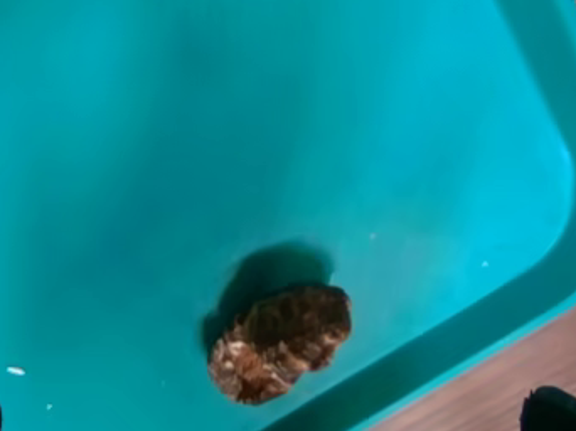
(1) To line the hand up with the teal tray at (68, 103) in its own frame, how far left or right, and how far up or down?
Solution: left by 6.5 cm; up by 2.5 cm
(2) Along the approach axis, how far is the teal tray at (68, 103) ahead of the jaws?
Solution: approx. 10.9 cm
